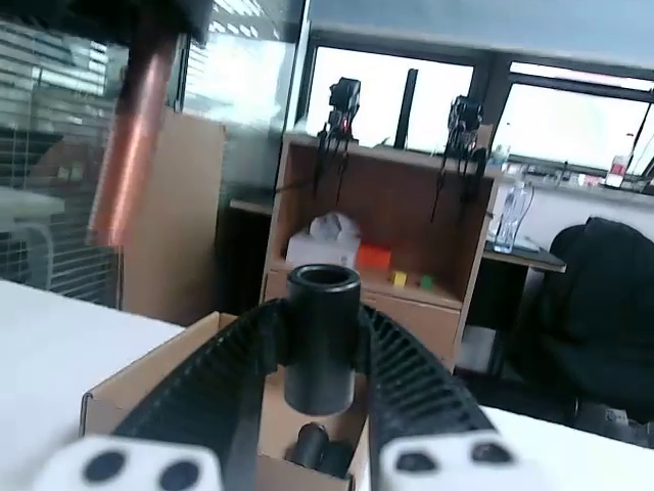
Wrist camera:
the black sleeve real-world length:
4.4cm
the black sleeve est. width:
1.8cm
